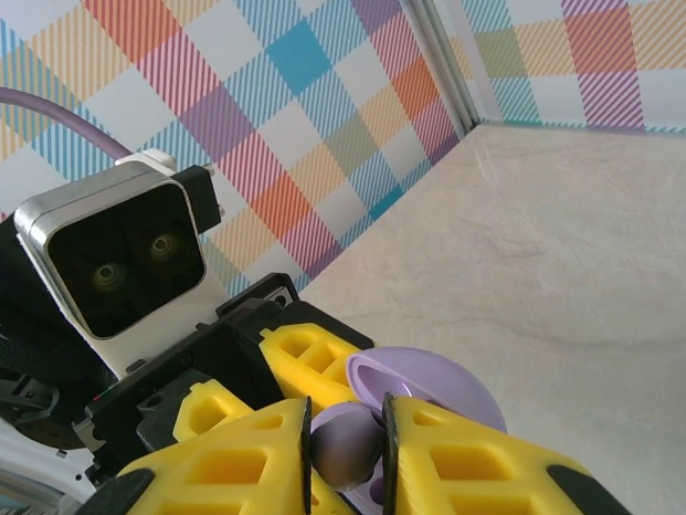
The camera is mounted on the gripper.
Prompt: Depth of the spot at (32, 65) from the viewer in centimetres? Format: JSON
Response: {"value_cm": 54.3}

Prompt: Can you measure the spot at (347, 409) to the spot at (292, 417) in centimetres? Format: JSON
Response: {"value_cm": 1.2}

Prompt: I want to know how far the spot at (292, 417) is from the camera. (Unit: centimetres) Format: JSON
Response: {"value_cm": 8.0}

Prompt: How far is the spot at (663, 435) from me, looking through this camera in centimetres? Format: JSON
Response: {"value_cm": 35.1}

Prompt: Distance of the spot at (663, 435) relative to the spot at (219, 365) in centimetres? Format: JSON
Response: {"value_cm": 37.7}

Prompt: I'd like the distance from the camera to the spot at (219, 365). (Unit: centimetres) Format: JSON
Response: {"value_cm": 15.7}

